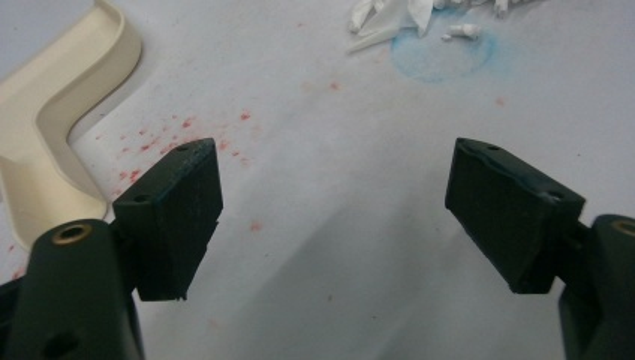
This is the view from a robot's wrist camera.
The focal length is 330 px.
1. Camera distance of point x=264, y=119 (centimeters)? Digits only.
15.6
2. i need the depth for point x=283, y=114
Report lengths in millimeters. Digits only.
154
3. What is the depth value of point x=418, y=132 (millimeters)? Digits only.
133
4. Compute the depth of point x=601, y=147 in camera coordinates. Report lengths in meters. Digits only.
0.113
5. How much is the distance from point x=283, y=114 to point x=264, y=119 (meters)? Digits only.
0.010
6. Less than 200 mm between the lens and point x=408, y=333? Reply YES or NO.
YES
